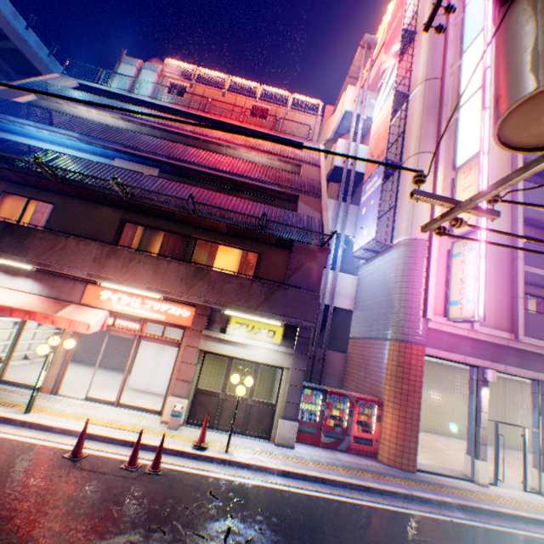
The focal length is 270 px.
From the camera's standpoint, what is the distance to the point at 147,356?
12844 mm

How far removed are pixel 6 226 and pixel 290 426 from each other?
39.2 ft

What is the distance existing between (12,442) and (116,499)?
3.41m

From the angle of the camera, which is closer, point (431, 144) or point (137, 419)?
point (137, 419)

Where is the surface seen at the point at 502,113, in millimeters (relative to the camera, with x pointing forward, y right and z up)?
(2215, 1879, 1291)

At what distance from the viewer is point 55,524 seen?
4527mm

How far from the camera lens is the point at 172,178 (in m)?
13.6

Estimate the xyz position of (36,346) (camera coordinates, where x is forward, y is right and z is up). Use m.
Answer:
(13.74, -11.92, -3.76)

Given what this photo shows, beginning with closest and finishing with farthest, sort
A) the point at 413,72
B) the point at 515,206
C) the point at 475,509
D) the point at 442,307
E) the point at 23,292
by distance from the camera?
1. the point at 475,509
2. the point at 23,292
3. the point at 442,307
4. the point at 515,206
5. the point at 413,72

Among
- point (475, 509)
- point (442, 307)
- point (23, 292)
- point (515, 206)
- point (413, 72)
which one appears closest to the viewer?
point (475, 509)

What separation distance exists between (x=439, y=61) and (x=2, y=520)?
22337 millimetres

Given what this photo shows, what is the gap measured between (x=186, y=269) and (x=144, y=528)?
21.9 ft

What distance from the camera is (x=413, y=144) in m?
13.6

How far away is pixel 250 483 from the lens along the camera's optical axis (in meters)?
7.12

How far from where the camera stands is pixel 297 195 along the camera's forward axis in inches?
511

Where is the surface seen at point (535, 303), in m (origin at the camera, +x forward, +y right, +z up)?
(13.60, 13.16, -1.55)

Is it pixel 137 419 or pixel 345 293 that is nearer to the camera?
pixel 137 419

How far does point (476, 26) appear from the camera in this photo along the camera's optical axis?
1346 centimetres

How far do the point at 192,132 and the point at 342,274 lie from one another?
39.6 ft

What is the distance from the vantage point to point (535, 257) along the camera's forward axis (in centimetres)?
1216

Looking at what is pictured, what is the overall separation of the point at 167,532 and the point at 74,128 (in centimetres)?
1574

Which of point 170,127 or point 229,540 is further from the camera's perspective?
point 170,127

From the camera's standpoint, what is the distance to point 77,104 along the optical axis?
49.3 feet
